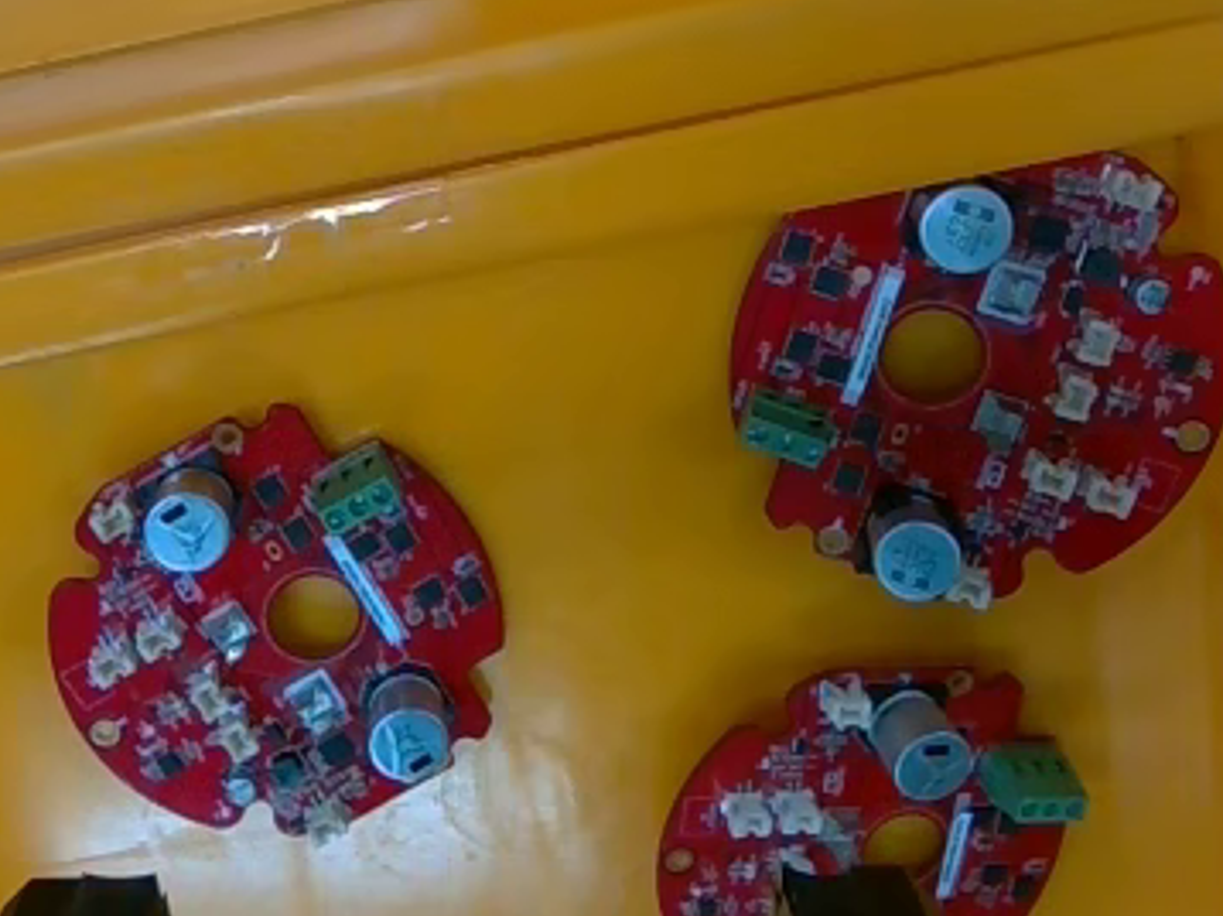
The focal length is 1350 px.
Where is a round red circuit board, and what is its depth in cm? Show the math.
Position in the image: (818, 787)
Edges: (665, 837), (987, 797)
Span in pixels = √((987 - 665)² + (837 - 797)²) = 324 px
Real span ≈ 7.0 cm
Depth = focal length × real span / span in pixels = 1350 × 7.0 / 324 = 29.2 cm
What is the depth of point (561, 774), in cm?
29.5
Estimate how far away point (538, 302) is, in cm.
26.3
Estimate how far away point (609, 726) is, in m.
0.291
